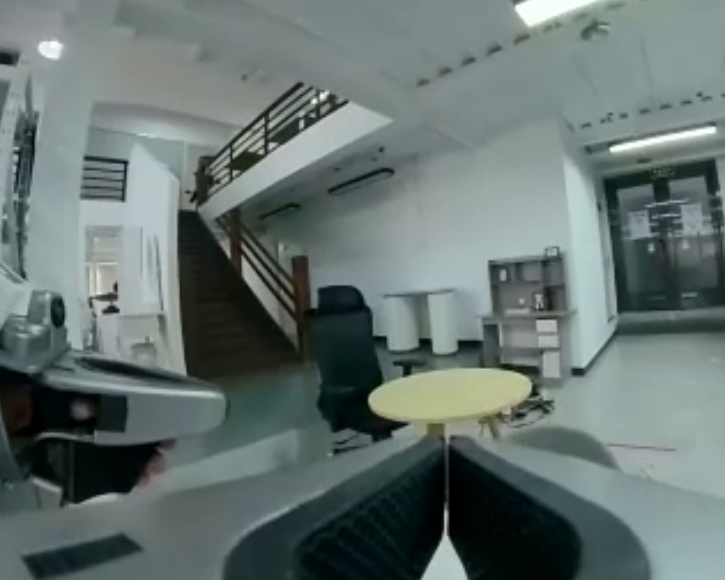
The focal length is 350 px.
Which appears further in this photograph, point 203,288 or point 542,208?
point 203,288

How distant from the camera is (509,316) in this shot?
335.9 cm

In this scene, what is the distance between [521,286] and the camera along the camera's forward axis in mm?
3507

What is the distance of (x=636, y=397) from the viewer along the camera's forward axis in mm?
2251

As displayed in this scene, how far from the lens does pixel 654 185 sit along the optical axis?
12.359 ft

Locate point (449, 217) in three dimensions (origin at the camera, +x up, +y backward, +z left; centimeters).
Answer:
(90.2, -414.0, -105.8)

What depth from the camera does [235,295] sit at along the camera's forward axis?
5304 millimetres

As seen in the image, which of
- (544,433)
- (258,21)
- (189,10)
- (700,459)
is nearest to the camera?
(544,433)

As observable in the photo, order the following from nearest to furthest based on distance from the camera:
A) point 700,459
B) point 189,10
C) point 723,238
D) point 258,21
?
point 700,459, point 189,10, point 258,21, point 723,238

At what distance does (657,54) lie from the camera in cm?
185.9

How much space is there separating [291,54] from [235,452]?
245.7 cm

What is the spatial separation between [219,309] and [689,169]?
6.940m

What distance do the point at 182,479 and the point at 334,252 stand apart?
14.360ft

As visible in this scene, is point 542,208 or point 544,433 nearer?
point 544,433

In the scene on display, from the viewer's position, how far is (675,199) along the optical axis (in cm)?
354.8

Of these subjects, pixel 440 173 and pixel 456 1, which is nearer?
pixel 456 1

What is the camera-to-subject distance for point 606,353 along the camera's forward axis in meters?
3.697

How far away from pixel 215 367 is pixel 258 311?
1365 mm

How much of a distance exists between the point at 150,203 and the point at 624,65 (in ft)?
17.386

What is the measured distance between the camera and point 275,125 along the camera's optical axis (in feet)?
17.240

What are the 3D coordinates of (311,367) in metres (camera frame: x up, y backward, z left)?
(-0.867, -3.989, 0.584)

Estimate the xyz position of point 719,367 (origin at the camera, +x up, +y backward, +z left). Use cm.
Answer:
(-83.7, -226.7, -344.0)

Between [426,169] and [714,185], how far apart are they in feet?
13.579
